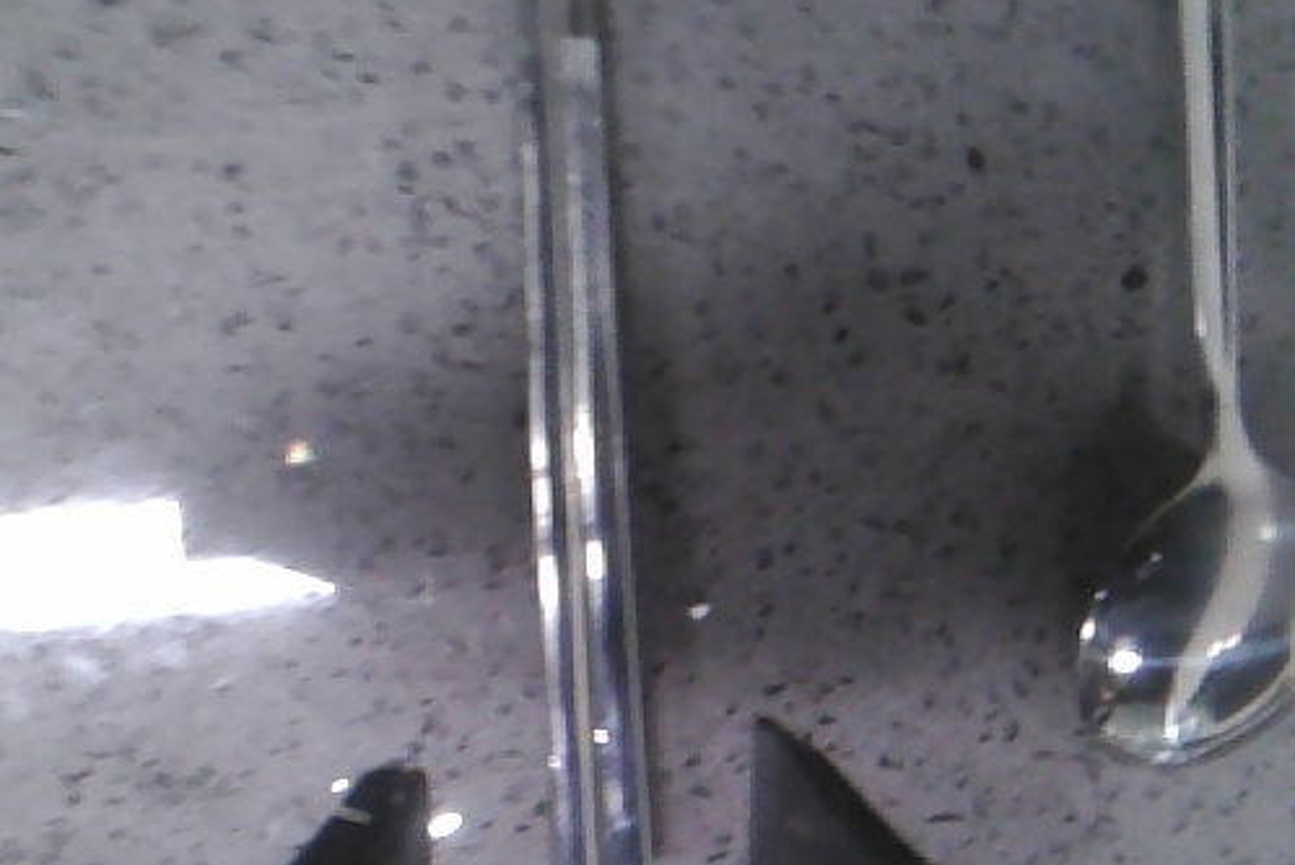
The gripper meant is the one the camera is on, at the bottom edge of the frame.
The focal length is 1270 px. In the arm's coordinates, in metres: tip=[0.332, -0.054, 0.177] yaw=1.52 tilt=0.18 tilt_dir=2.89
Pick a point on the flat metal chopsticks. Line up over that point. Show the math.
Flat metal chopsticks: at (587, 461)
Where the gripper would land: (584, 660)
Error right in the image ~ 0.002 m
Error up in the image ~ 0.028 m
Image right, in the arm's axes = (cos(yaw), sin(yaw)) = (cos(1.52), sin(1.52)) = (0.051, 0.999)
Image up, in the arm's axes = (-sin(yaw), cos(yaw)) = (-0.999, 0.051)
Move = error right * image right + error up * image up = 0.002 * (0.051, 0.999) + 0.028 * (-0.999, 0.051) = (-0.028, 0.003) m
Target = tip + move = (0.332, -0.054) + (-0.028, 0.003) = (0.304, -0.051) m
Distance to move = sqrt((-0.028)**2 + 0.003**2) = 0.028 m
Already lined up (within 0.02 m)? 0.028 >= 0.02, so no
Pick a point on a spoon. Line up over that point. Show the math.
Spoon: at (1210, 596)
Where the gripper would land: (584, 660)
Error right in the image ~ 0.084 m
Error up in the image ~ 0.007 m
Image right, in the arm's axes = (cos(yaw), sin(yaw)) = (cos(1.52), sin(1.52)) = (0.051, 0.999)
Image up, in the arm's axes = (-sin(yaw), cos(yaw)) = (-0.999, 0.051)
Move = error right * image right + error up * image up = 0.084 * (0.051, 0.999) + 0.007 * (-0.999, 0.051) = (-0.003, 0.084) m
Target = tip + move = (0.332, -0.054) + (-0.003, 0.084) = (0.329, 0.030) m
Distance to move = sqrt((-0.003)**2 + 0.084**2) = 0.084 m
Already lined up (within 0.02 m)? 0.084 >= 0.02, so no
